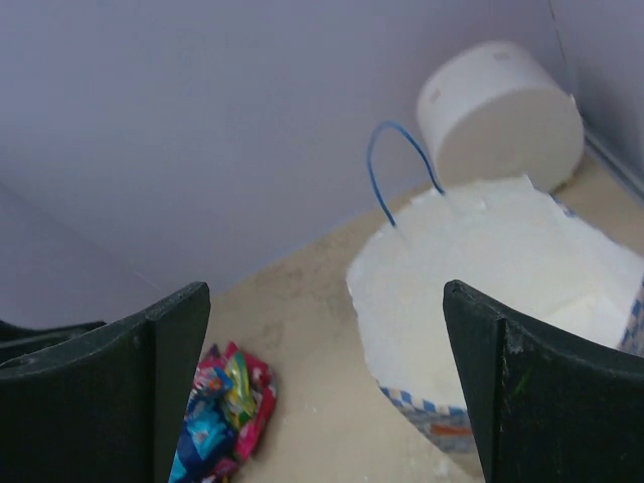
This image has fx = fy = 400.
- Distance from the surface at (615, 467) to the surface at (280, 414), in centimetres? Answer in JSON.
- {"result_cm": 78.3}
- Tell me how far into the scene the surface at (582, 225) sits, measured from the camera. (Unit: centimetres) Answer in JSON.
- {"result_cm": 33.4}
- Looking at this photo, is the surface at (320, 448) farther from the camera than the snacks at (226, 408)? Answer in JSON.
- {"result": false}
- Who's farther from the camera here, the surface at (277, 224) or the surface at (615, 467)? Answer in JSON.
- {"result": "surface at (277, 224)"}
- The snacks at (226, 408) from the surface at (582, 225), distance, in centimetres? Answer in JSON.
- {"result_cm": 71.1}
